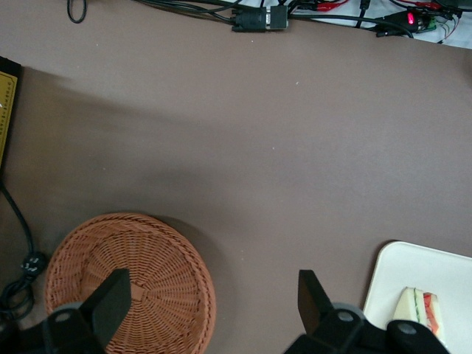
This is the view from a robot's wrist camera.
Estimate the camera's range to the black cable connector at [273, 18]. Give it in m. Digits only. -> 0.453
